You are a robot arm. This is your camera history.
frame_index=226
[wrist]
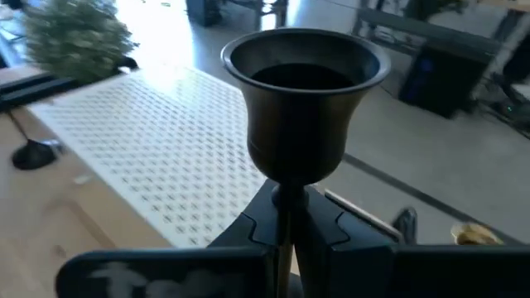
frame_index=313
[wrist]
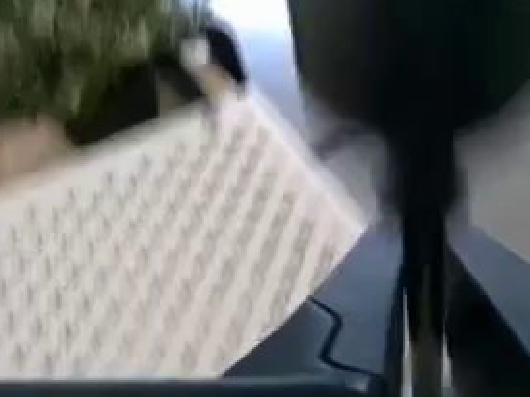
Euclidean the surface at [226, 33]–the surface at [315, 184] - 1 ft
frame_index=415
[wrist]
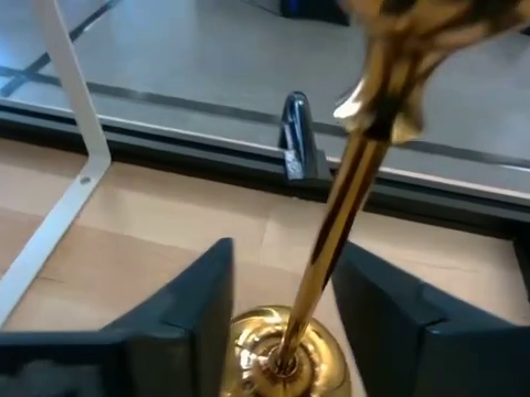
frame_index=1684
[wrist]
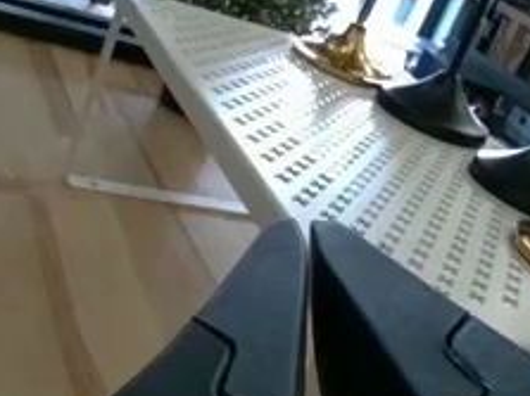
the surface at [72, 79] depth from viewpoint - 2 ft
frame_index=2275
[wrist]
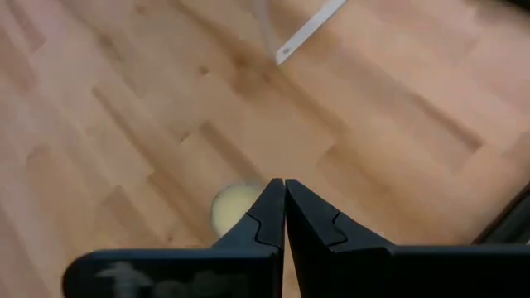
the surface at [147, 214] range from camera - 1 ft
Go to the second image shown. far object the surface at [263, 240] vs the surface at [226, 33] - The surface at [226, 33]
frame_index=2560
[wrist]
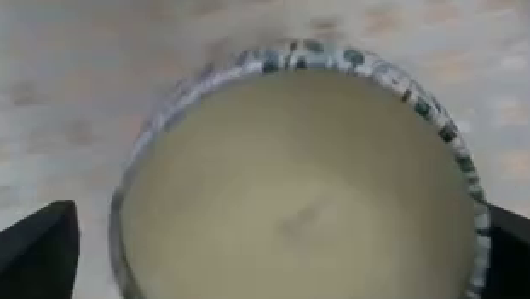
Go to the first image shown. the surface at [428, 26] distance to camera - 8 ft
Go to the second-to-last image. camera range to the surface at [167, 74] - 1 ft
